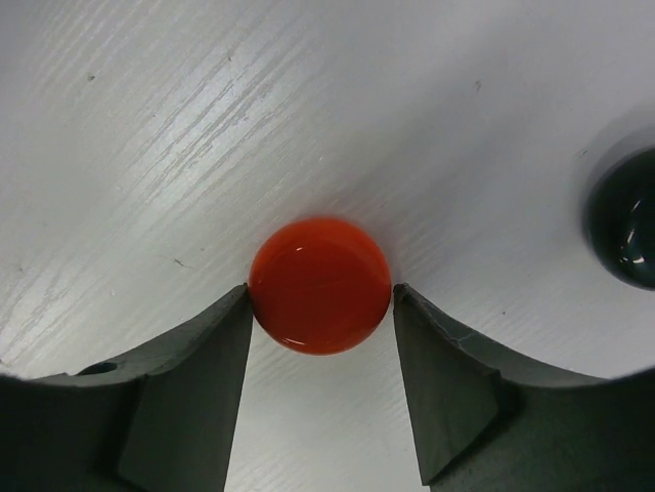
Compared to 8.2 cm, is the round red charging case seen at (x=320, y=283) wider? Return JSON.
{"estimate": false}

How far does the black case seen at (x=623, y=221) lie from the point of view of this shot in cm? Return JSON.
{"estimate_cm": 12.5}

Depth to the round red charging case seen at (x=320, y=283), please. (in cm) Return JSON.
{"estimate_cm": 13.2}

